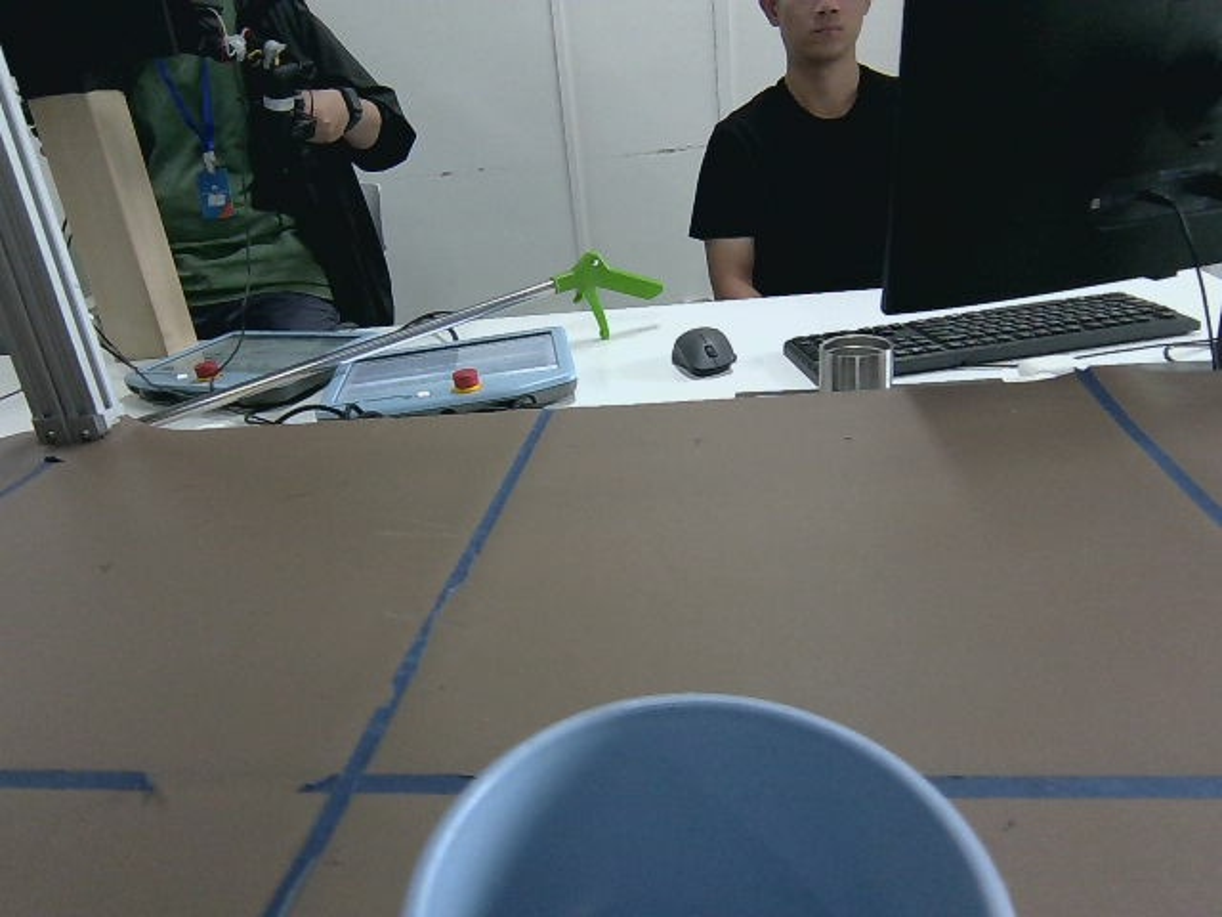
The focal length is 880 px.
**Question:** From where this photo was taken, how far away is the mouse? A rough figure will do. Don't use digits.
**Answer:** one hundred five centimetres

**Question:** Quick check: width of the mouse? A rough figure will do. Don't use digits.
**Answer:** eight centimetres

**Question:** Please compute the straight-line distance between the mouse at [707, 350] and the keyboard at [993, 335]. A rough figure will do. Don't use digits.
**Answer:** thirty-two centimetres

